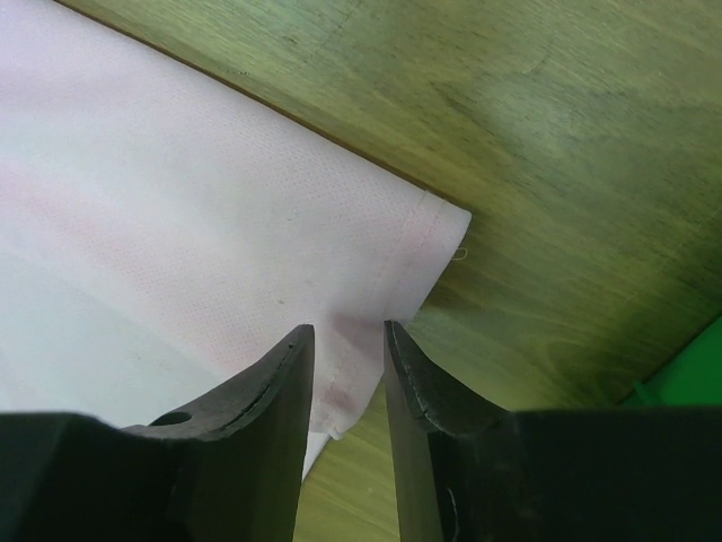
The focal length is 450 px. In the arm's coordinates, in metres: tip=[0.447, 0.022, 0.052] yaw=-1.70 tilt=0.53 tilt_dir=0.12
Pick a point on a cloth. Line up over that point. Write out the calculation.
Cloth: at (182, 225)
Where the gripper would land: (355, 311)
Error right in the picture: about -0.065 m
Error up in the picture: about 0.030 m
Picture right, in the arm's axes = (cos(yaw), sin(yaw)) = (cos(-1.70), sin(-1.70)) = (-0.129, -0.992)
Picture up, in the arm's axes = (-sin(yaw), cos(yaw)) = (0.992, -0.129)
Move = error right * picture right + error up * picture up = -0.065 * (-0.129, -0.992) + 0.030 * (0.992, -0.129) = (0.038, 0.061) m
Target = tip + move = (0.447, 0.022) + (0.038, 0.061) = (0.485, 0.083) m
Length of the move = sqrt(0.038^2 + 0.061^2) = 0.072 m
Lined up to begin with (within 0.02 m)? 0.072 >= 0.02, so no
